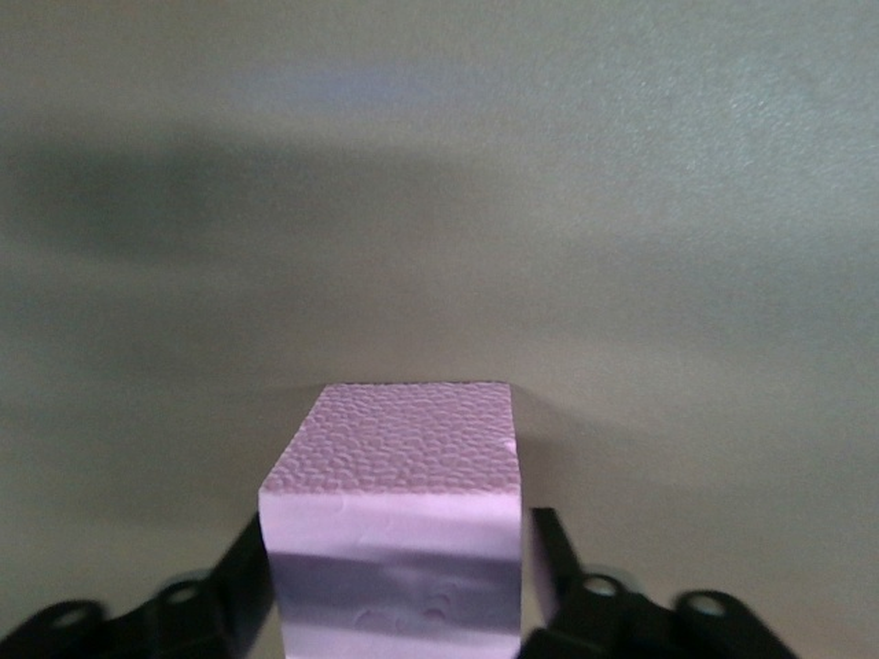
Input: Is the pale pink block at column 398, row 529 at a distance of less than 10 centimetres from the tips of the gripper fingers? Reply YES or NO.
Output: YES
